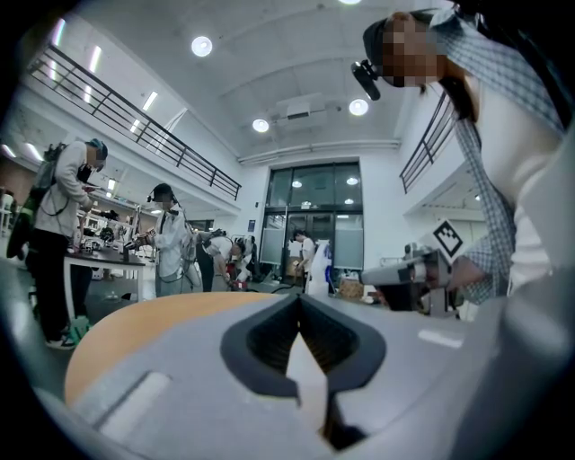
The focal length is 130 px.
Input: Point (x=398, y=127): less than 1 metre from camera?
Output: no
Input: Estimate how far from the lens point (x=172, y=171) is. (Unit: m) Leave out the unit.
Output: 2.00
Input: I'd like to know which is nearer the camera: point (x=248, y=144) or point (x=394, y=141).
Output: point (x=394, y=141)
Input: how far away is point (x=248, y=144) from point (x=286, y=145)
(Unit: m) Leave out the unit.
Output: 1.25
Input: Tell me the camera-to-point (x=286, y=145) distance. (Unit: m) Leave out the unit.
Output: 3.53
